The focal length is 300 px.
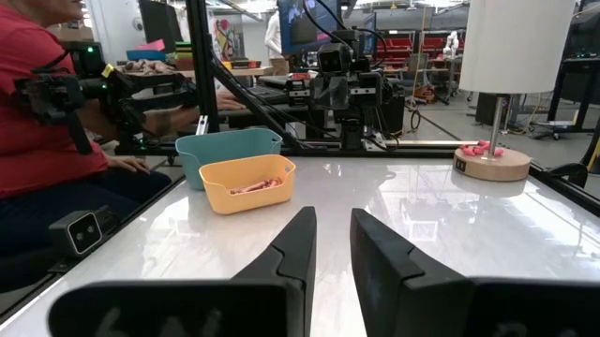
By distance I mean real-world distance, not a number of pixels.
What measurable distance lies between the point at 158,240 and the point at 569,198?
29.25 inches

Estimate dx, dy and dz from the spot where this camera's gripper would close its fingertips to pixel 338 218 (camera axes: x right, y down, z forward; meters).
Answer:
(0.053, 0.067, 0.415)

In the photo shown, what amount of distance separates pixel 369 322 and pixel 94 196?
0.75 metres

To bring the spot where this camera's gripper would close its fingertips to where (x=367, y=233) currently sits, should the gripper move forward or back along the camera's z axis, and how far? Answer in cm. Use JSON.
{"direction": "back", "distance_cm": 2.9}

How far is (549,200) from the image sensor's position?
1.857ft

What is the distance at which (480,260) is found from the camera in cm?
40.8

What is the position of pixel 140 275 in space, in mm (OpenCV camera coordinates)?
(-210, 138, 389)

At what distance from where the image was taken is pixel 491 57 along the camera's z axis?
0.64m

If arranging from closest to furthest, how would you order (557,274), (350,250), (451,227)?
(350,250) < (557,274) < (451,227)

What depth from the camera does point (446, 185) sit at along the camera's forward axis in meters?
0.64

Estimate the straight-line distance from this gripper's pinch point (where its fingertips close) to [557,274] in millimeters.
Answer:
423

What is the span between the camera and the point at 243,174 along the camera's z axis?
635 mm

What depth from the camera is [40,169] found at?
625mm

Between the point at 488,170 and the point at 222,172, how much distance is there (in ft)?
1.88

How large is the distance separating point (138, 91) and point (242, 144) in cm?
32.0

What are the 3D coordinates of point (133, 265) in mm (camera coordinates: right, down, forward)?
(-231, 132, 412)

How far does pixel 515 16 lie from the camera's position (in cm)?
59.3

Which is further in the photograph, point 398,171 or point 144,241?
point 398,171

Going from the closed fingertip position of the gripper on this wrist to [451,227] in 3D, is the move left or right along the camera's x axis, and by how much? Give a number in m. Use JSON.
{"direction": "right", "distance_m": 0.232}

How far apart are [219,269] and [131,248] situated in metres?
0.15

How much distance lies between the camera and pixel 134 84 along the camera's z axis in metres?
0.79

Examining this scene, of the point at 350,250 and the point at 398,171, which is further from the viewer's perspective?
the point at 398,171

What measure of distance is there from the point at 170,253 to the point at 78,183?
16.10 inches

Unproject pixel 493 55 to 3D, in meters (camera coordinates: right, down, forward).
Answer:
(0.405, -0.240, 0.634)

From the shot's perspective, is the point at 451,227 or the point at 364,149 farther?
the point at 364,149

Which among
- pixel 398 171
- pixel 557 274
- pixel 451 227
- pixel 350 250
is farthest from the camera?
pixel 398 171

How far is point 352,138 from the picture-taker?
0.81 metres
